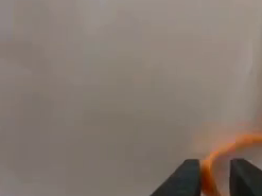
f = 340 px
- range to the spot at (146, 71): 105 mm
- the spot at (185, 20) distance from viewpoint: 105 mm
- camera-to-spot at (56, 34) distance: 99 mm
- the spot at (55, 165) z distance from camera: 104 mm
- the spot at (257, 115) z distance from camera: 115 mm
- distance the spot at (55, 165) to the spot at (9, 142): 14 mm
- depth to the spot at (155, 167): 110 mm
